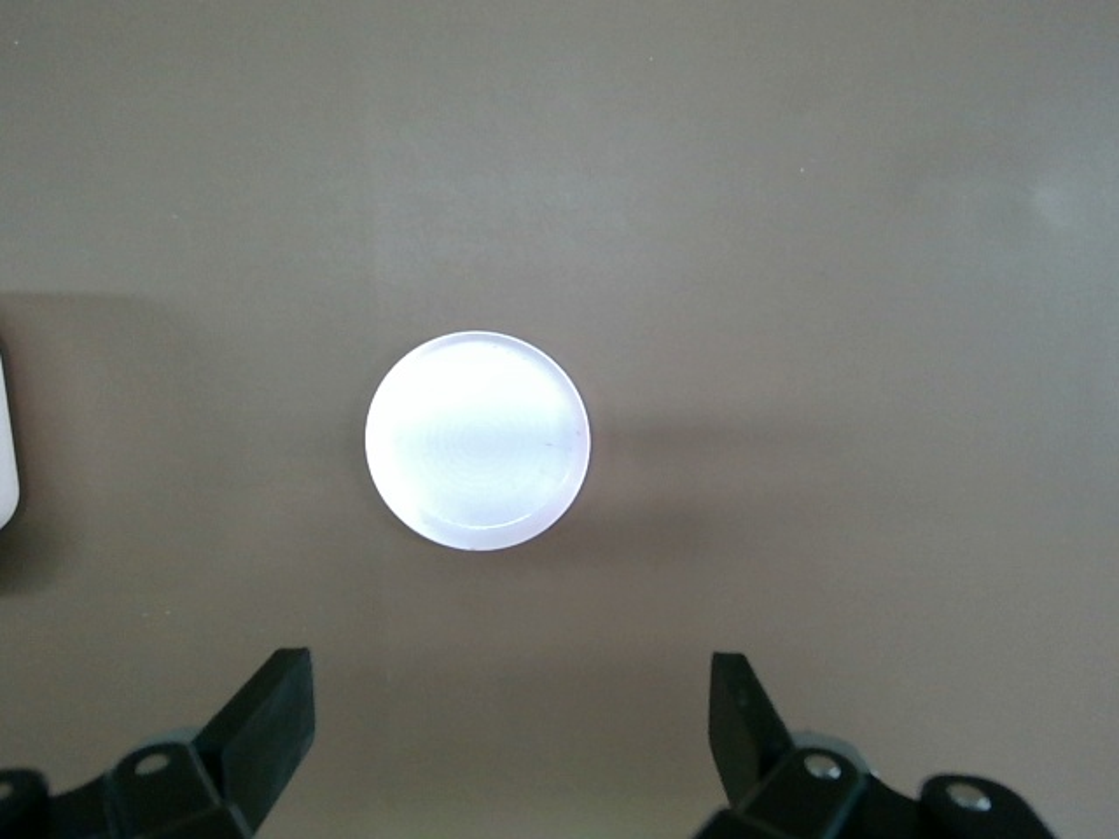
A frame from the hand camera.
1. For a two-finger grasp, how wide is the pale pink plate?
18.6 cm.
